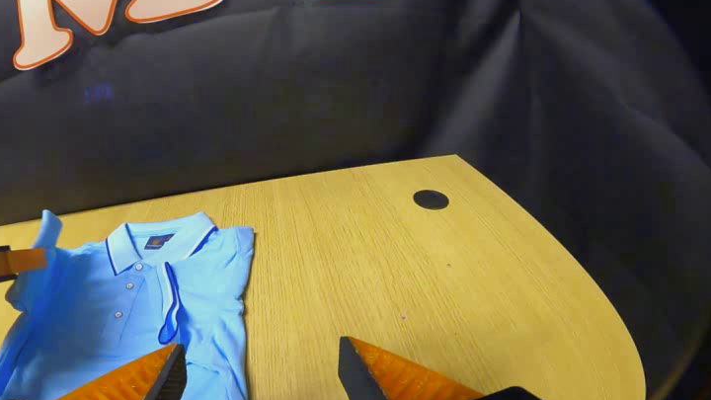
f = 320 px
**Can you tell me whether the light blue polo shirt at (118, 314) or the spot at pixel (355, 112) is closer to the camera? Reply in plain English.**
From the camera's viewpoint, the closer of the light blue polo shirt at (118, 314) and the spot at pixel (355, 112) is the light blue polo shirt at (118, 314).

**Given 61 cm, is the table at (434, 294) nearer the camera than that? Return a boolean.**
True

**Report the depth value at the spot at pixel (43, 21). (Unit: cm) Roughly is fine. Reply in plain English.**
From the viewpoint of this photo, the spot at pixel (43, 21) is 21 cm away.

